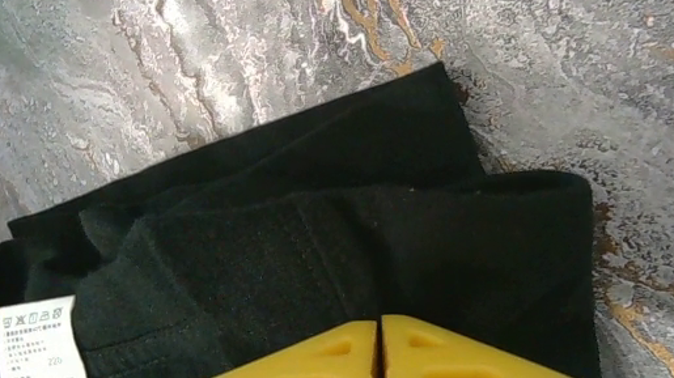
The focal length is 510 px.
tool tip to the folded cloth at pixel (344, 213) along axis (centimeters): 2.3
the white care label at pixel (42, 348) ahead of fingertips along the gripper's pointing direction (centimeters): 2.8
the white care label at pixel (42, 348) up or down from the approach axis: down
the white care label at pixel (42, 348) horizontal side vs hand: left
